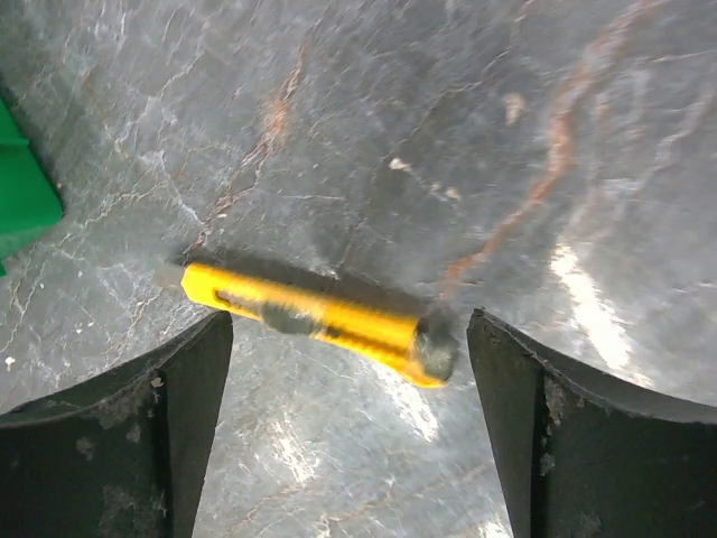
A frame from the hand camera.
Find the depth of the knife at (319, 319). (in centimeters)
18.4 centimeters
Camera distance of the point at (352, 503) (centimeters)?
22.2 centimeters
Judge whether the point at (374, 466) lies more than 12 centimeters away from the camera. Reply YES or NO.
YES
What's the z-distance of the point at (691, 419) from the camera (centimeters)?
6.3 centimeters
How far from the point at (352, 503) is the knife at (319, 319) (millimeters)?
107 millimeters
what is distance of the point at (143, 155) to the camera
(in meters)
0.208 meters
